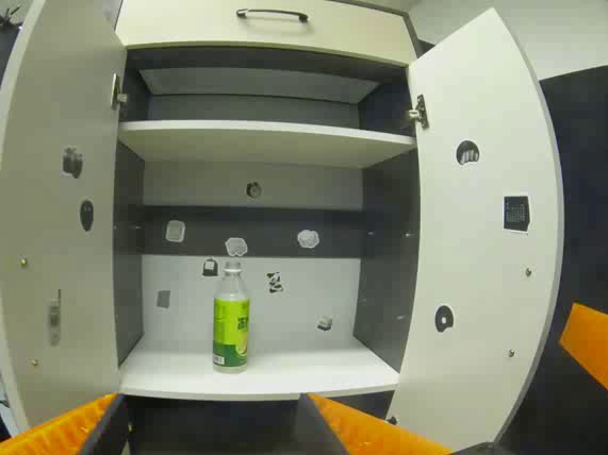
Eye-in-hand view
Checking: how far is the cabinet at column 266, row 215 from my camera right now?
71.5 cm.
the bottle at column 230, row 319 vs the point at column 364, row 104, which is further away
The point at column 364, row 104.
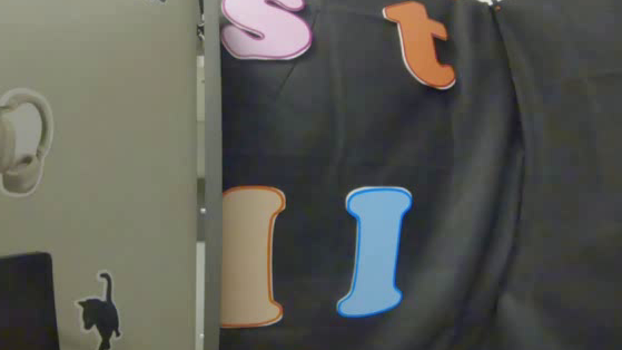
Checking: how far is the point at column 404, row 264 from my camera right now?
75.5 cm.
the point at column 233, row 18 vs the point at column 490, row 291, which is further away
The point at column 490, row 291.
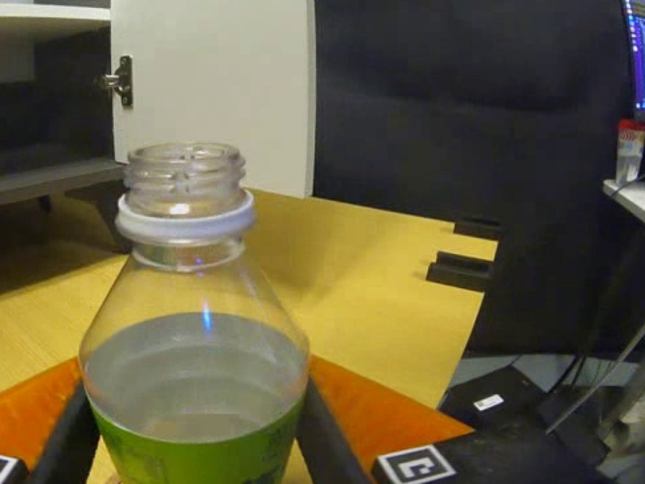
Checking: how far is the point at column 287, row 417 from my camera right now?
10.9 cm.
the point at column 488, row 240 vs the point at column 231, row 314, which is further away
The point at column 488, row 240.
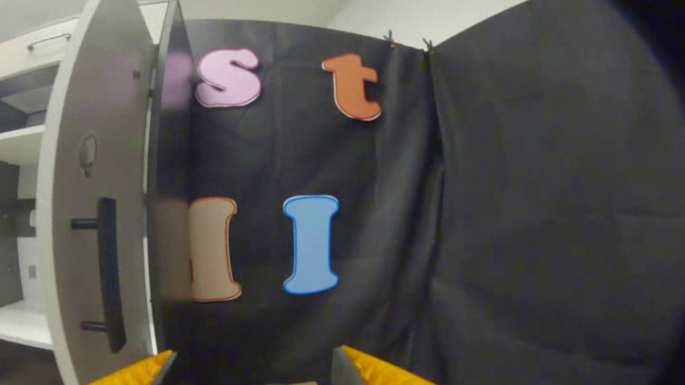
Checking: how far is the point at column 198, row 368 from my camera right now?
65.9 cm.
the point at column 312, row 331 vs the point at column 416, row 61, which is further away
The point at column 416, row 61.
